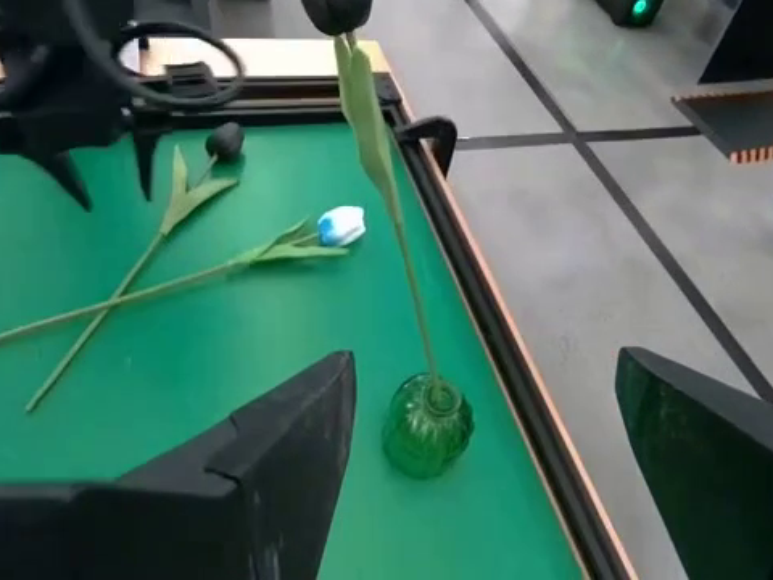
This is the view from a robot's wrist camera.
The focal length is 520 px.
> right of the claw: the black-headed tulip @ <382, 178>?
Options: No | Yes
No
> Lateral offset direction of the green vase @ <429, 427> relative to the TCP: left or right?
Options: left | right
left
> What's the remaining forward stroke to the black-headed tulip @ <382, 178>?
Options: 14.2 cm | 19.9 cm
19.9 cm
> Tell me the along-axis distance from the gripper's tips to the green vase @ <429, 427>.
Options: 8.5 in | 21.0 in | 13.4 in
8.5 in
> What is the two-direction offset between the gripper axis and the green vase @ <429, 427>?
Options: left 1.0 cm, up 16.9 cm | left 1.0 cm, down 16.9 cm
left 1.0 cm, down 16.9 cm
